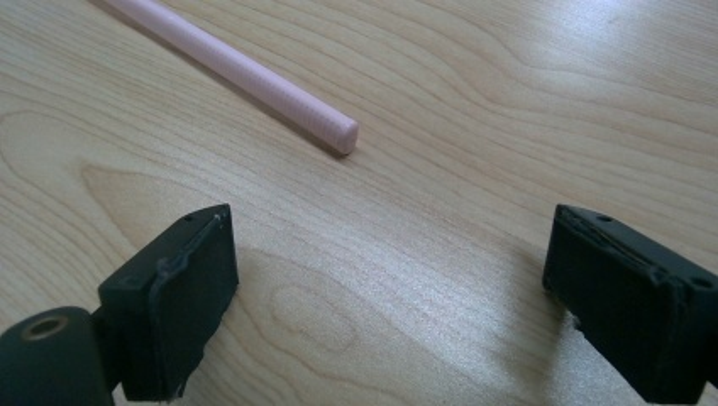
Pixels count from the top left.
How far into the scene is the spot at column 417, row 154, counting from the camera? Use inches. 4.8 in
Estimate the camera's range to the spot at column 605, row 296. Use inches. 2.7 in
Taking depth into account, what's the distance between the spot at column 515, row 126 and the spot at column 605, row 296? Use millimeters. 74 mm
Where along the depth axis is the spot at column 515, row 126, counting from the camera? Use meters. 0.127 m
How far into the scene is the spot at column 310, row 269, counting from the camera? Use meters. 0.104 m
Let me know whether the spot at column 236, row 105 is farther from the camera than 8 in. no
